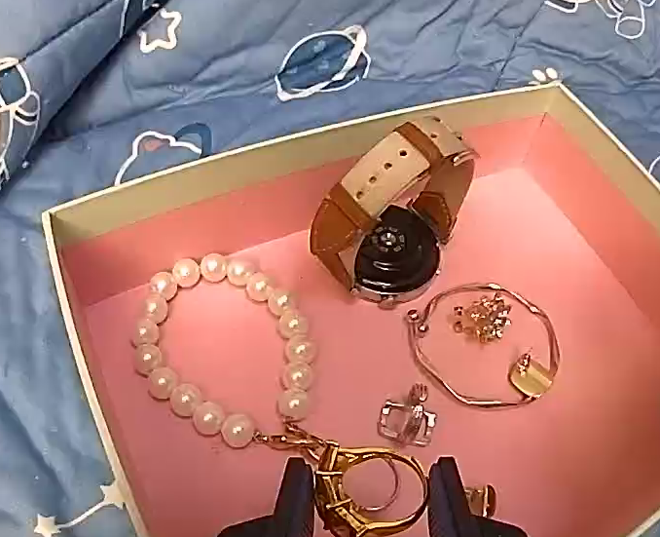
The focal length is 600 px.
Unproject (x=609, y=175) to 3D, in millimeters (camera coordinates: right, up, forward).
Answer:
(107, 38, 212)

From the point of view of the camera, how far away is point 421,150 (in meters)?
0.170

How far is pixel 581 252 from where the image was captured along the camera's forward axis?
232mm

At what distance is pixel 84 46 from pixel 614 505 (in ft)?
0.828

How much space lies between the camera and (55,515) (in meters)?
0.146

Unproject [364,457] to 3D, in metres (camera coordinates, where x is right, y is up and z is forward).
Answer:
(0.010, -0.056, 0.172)

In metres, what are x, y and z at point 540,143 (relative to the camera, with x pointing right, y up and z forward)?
(0.089, 0.055, 0.242)

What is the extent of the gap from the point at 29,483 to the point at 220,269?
3.68 inches

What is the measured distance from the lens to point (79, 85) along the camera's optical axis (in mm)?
237

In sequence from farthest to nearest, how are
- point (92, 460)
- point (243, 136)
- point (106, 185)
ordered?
1. point (243, 136)
2. point (106, 185)
3. point (92, 460)

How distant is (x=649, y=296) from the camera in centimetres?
21.1

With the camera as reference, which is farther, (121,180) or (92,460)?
(121,180)

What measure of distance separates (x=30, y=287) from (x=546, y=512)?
185 millimetres

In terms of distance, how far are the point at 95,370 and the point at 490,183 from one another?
17.5 cm

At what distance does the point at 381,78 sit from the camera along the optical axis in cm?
28.1

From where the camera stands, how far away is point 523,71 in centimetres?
29.6

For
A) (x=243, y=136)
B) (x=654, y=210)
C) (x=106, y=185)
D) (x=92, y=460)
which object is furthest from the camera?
(x=243, y=136)

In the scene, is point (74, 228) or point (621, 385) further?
point (621, 385)

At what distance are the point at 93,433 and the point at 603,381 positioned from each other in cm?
17.3

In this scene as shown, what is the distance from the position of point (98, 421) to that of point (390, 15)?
23.4cm

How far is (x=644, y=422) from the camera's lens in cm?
18.9

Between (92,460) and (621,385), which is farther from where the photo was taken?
(621,385)

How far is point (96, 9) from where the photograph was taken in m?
0.204
